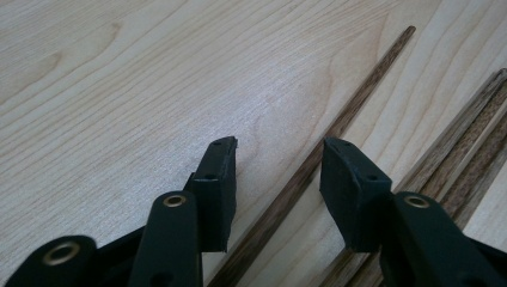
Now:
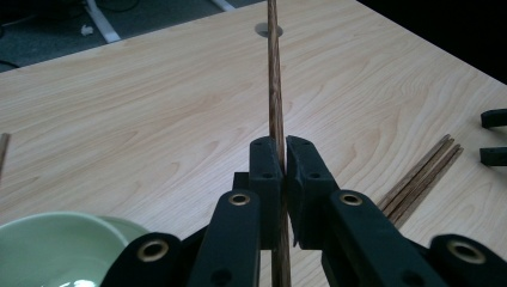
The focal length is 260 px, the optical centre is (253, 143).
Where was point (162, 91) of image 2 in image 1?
out of view
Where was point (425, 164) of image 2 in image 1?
[442, 156]
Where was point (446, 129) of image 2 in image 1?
[497, 52]
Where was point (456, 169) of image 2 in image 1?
out of view
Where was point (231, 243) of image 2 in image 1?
on the gripper
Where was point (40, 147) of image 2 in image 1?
out of view
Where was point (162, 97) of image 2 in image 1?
out of view
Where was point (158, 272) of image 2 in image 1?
on the gripper
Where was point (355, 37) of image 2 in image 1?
out of view
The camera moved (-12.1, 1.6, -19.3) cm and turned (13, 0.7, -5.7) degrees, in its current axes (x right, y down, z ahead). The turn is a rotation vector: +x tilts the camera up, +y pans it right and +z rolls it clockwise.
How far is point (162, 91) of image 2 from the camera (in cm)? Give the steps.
Same point in image 1: out of view, so can't triangulate
Depth ~ 33.3 cm
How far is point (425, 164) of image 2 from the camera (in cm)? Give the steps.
Same point in image 1: (442, 156)
Lens distortion: small
Without the rotation = (442, 156) rotated by (-13, -0.7, 5.7) degrees = (441, 236)
Parallax in y = 236 - 164 = 72 px
Pixels from centre = 236 - 143 = 93 px
Depth = (focal length * move down - pixels from centre * move ahead) / parallax = (260 * 1.6 - 93 * (-19.3)) / 72 = (416 - (-1794.9)) / 72 = 2210.9 / 72 = 30.7 cm
